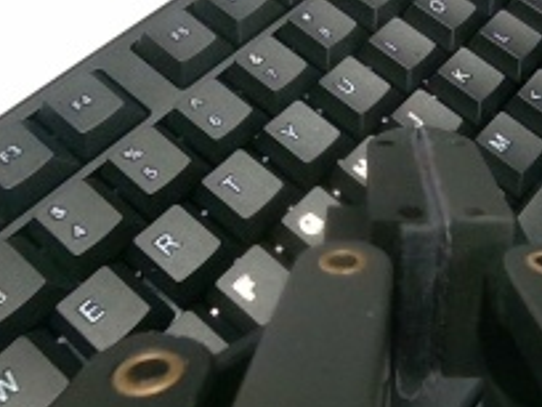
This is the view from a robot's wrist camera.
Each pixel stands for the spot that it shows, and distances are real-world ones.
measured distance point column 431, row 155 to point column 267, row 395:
56mm
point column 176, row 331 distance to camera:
115mm
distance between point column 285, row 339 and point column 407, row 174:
41mm
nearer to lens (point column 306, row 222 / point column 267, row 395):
point column 267, row 395
